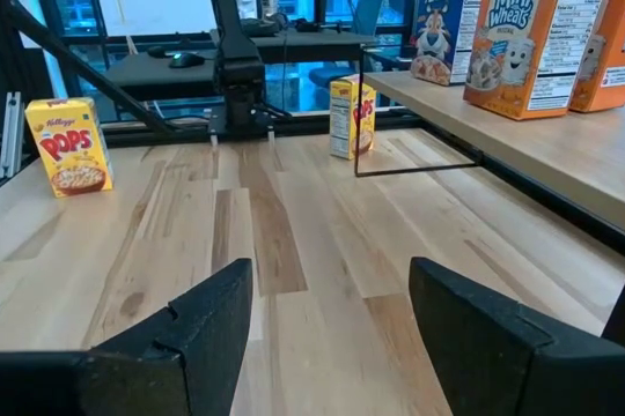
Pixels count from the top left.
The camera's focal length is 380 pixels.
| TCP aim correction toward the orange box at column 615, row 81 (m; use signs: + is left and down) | [-0.228, -0.048] |
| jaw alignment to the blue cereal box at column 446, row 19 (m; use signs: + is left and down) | [-0.138, -0.105] |
